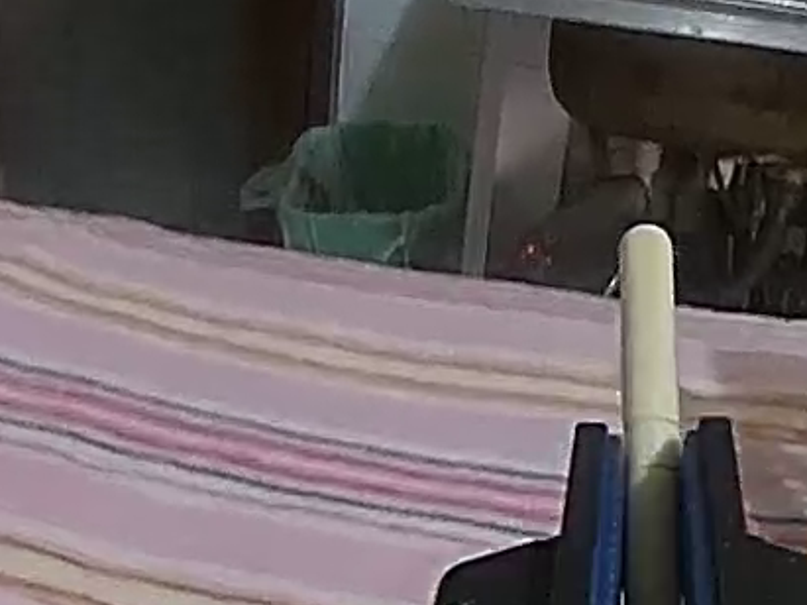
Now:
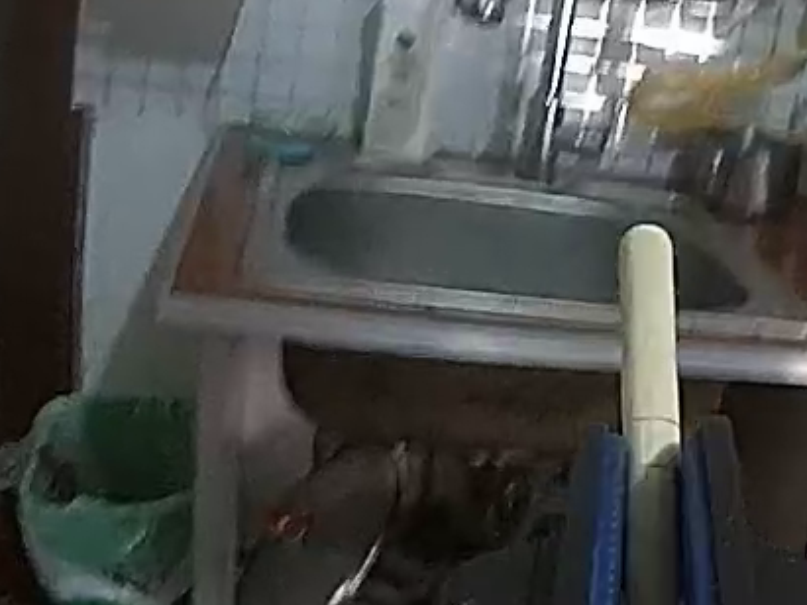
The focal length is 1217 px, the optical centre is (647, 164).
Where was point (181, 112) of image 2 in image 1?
out of view
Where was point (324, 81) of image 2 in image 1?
out of view
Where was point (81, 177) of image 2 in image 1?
out of view
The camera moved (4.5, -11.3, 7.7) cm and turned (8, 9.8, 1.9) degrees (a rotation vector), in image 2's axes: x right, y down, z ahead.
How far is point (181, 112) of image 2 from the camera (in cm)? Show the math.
Same point in image 1: out of view, so can't triangulate
Depth by eye: about 143.2 cm
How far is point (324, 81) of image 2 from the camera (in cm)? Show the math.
Same point in image 1: out of view, so can't triangulate
Depth by eye: about 146.3 cm
